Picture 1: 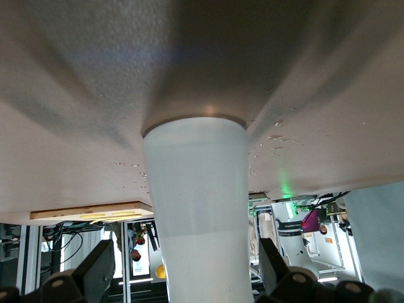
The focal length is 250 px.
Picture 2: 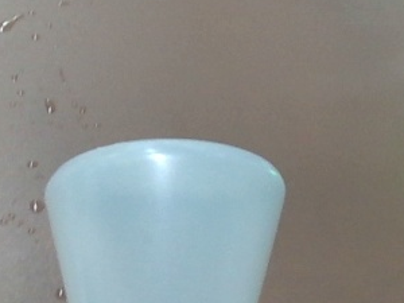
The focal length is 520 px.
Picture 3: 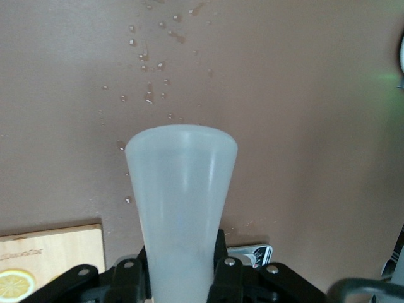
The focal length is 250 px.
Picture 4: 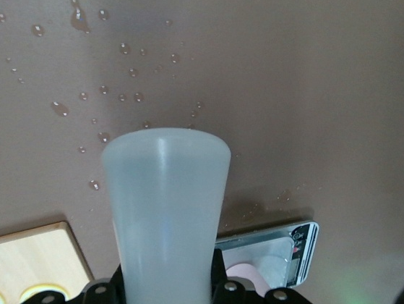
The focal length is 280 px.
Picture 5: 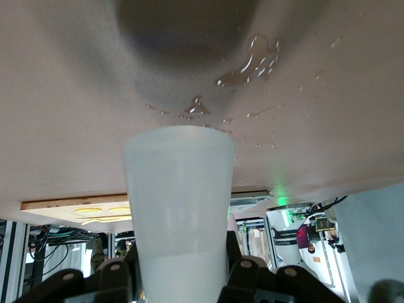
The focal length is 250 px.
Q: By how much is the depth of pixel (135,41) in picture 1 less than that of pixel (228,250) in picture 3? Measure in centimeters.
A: 42.6 cm
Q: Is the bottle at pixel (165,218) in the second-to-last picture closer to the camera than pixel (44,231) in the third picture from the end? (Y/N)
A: Y
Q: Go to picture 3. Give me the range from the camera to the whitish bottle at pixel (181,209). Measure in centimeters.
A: 12.4 cm
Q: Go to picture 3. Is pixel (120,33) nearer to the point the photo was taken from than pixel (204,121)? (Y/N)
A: Y
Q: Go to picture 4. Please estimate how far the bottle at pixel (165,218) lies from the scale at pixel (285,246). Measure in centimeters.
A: 34.3 cm
